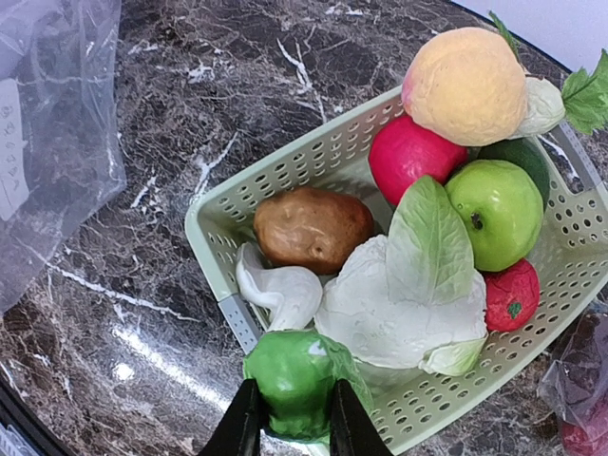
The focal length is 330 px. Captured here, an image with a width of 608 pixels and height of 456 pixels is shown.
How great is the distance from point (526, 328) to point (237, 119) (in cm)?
31.6

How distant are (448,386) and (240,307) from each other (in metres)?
0.159

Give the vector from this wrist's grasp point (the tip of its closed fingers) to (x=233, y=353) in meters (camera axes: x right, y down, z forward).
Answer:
(-0.054, 0.057, 0.172)

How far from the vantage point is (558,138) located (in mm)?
198

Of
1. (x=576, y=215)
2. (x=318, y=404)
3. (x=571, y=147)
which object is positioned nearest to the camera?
(x=318, y=404)

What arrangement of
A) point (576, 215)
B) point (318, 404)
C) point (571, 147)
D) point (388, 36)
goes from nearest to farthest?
point (318, 404) → point (571, 147) → point (576, 215) → point (388, 36)

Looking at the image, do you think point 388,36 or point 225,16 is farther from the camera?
point 225,16

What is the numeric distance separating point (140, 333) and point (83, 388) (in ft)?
0.351

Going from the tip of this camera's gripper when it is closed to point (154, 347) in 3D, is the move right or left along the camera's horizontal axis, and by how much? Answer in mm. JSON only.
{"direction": "left", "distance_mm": 132}

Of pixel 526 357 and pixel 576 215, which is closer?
pixel 526 357

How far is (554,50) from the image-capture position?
0.292 m

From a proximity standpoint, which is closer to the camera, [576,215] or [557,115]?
[557,115]

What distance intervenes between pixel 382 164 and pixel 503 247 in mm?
102

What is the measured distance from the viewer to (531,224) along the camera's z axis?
16.3 centimetres

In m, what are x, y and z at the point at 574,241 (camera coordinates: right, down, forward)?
(0.258, 0.012, 0.223)

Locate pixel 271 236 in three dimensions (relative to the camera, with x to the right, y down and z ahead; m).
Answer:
(-0.017, 0.005, 0.227)

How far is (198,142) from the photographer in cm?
30.3

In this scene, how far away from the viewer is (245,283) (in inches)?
7.92

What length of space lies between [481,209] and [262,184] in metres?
0.147

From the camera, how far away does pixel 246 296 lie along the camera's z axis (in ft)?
0.659

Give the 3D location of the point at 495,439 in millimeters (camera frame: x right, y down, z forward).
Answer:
(194, 204, 228)

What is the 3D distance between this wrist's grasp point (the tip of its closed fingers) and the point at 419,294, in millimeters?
102

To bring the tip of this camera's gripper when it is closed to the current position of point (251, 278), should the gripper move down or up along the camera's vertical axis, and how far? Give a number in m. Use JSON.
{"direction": "up", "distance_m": 0.020}

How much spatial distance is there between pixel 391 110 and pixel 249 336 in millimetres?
186

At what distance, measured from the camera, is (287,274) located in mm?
207

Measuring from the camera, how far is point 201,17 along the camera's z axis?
0.336 metres

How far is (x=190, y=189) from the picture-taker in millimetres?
295
